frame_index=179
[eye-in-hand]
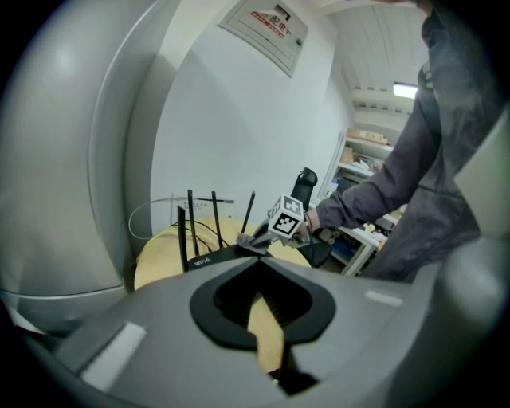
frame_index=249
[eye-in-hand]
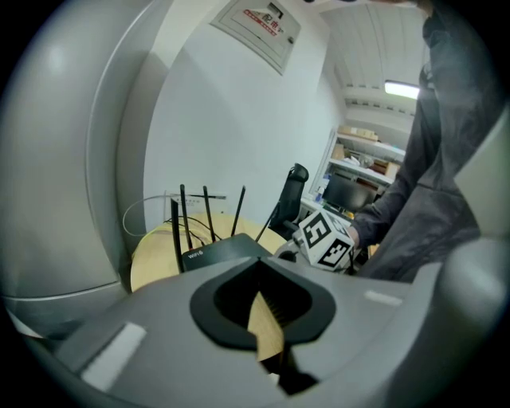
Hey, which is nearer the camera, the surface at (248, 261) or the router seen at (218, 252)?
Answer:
surface at (248, 261)
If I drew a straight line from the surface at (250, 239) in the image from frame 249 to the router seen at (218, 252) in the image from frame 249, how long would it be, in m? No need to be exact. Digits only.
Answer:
0.14
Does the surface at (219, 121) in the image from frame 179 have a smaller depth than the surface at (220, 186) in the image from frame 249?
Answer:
Yes
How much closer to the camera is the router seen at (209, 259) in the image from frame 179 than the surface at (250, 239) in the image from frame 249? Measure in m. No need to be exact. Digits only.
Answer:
0.14
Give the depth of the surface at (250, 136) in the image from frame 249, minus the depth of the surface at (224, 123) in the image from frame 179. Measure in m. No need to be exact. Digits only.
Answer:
0.14
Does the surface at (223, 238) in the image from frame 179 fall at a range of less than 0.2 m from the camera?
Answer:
No
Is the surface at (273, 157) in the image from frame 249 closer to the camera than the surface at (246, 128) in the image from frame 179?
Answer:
No
